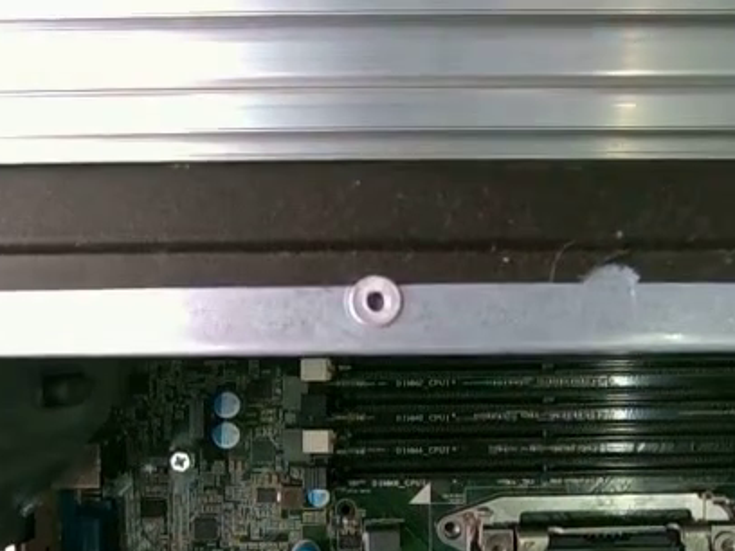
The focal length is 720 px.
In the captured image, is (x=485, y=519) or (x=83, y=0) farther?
(x=485, y=519)

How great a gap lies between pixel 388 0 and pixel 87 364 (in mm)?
104

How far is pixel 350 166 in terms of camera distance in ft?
0.226

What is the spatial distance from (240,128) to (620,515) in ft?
0.629

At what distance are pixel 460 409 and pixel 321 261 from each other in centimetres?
15.6

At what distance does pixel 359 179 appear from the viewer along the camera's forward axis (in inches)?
2.71

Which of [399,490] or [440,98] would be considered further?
[399,490]

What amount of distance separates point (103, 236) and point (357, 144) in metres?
0.026

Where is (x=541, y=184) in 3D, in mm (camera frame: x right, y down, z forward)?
(16, -9, 70)

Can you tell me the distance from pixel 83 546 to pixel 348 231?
173 millimetres

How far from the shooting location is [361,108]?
0.069 m

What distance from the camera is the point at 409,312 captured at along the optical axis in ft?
0.227

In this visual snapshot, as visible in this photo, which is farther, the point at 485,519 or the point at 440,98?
the point at 485,519

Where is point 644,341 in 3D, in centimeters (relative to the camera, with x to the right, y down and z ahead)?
(2.7, 0.6, 7.0)

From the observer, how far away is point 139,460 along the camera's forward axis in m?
0.209

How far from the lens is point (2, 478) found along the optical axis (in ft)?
0.380

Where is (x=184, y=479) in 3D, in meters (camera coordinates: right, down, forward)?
(-0.056, 0.062, 0.210)

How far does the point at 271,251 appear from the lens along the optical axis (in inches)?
2.70

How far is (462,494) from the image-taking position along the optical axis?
0.214 m

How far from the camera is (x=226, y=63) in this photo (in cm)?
6.8
